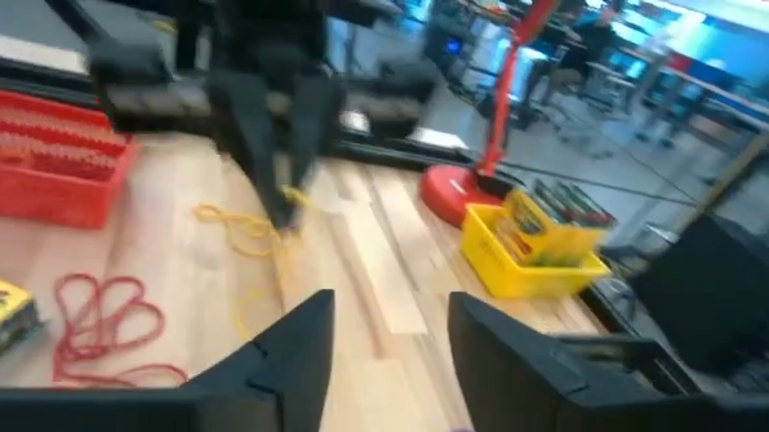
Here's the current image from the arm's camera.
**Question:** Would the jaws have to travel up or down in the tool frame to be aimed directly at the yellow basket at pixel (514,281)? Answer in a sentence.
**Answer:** To aim directly at the yellow basket at pixel (514,281), the end effector must shift, in its own frame, down.

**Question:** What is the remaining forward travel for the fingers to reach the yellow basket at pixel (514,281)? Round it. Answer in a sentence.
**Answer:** Measured along the approach axis, the fingertips are short of the yellow basket at pixel (514,281) by 30 centimetres.

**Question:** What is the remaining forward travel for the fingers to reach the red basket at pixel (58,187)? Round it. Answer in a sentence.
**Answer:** Measured along the approach axis, the fingertips are short of the red basket at pixel (58,187) by 21 centimetres.

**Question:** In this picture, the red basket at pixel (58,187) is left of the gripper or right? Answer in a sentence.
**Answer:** The red basket at pixel (58,187) is positioned to the gripper's left.

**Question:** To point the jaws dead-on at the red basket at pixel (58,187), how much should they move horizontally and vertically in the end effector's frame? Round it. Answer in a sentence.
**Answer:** The sideways and vertical offset from the gripper's axis to the red basket at pixel (58,187) is 24 centimetres left and 2 centimetres down.

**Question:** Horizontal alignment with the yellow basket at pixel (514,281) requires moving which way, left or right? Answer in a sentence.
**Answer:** From the hand's current position, the yellow basket at pixel (514,281) is to the right.

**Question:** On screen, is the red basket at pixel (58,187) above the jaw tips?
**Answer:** Yes.

